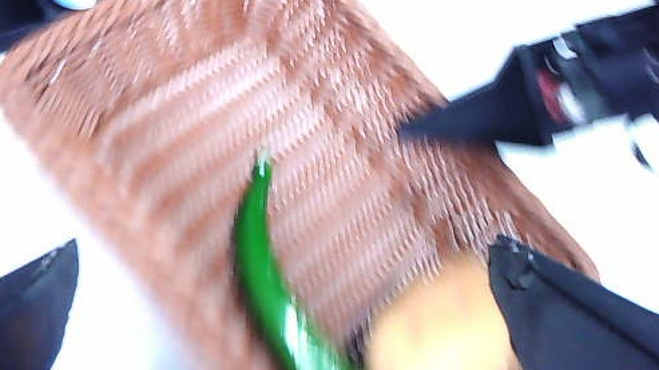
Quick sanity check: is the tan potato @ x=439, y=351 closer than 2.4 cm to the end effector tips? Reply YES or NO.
NO.
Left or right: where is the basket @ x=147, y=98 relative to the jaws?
left
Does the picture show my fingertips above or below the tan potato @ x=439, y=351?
Above.
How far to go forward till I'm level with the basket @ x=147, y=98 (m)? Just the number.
0.280
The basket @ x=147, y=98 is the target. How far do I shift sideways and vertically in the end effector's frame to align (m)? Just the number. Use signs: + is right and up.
-0.095, -0.049
